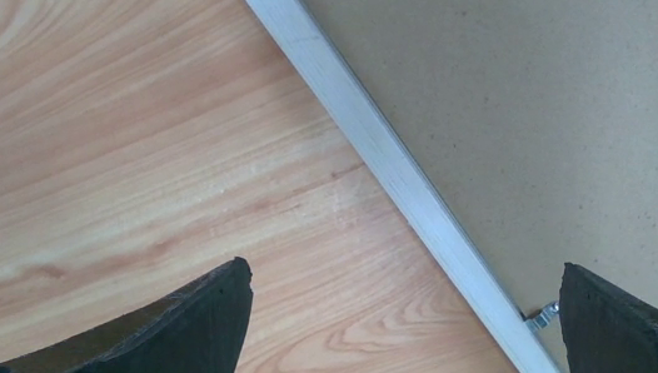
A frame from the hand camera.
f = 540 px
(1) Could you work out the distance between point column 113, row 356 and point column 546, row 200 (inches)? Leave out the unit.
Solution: 8.2
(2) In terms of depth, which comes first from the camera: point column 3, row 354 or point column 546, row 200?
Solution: point column 546, row 200
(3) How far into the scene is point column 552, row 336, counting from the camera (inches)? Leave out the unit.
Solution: 10.4
